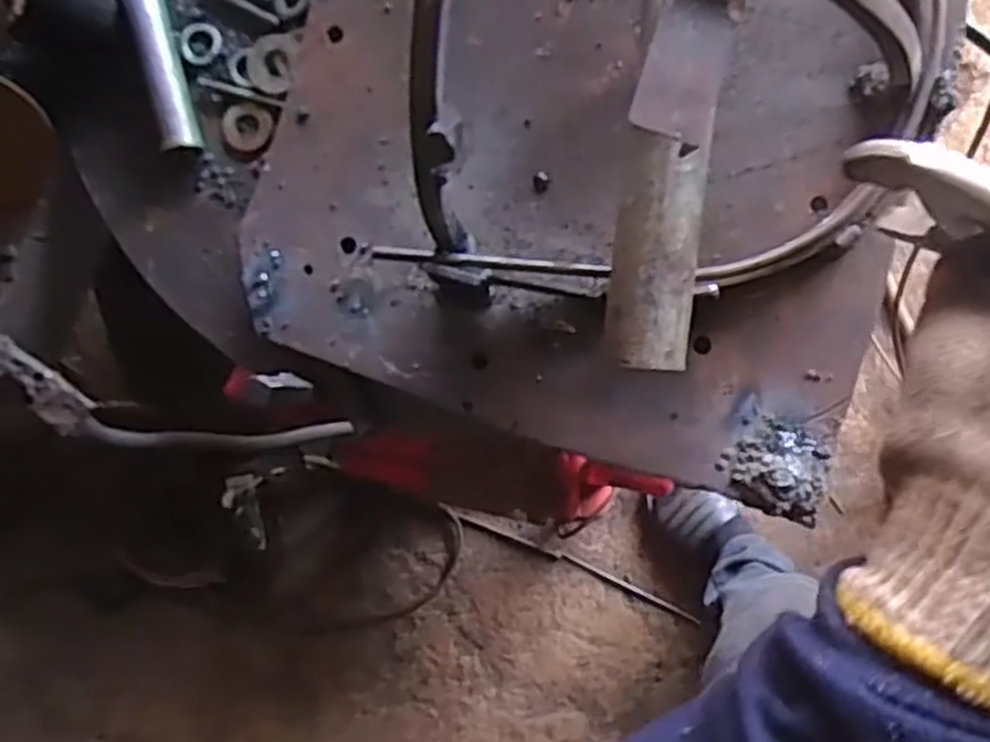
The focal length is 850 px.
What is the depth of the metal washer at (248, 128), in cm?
41.3
